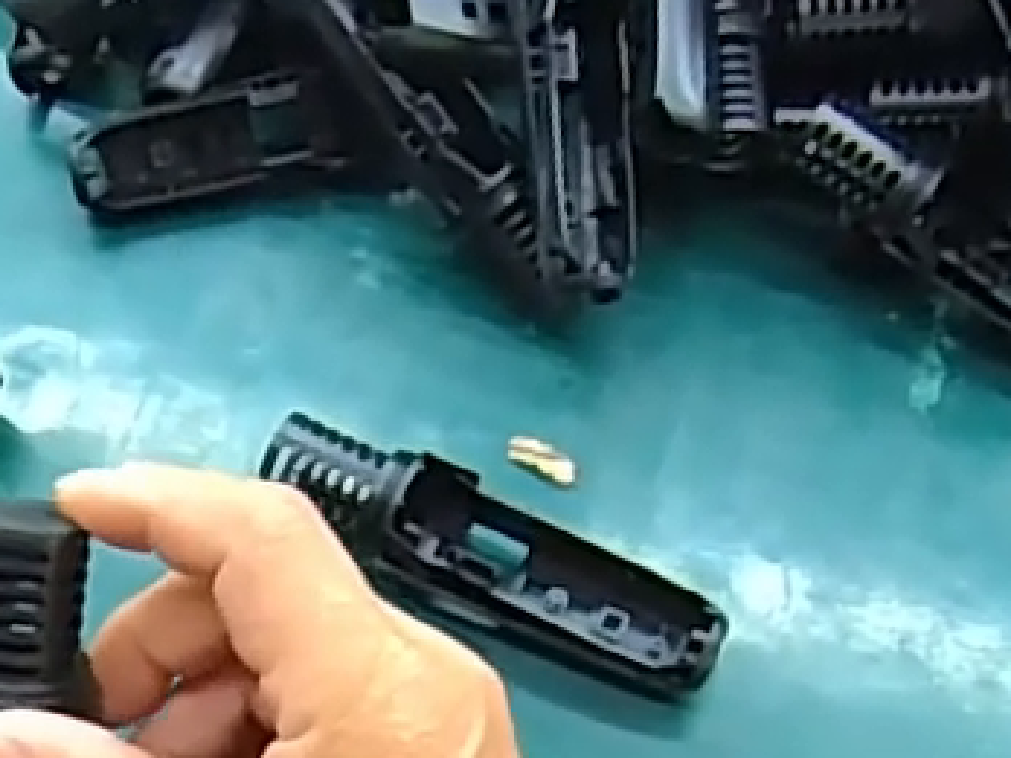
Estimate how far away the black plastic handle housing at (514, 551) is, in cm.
41.1
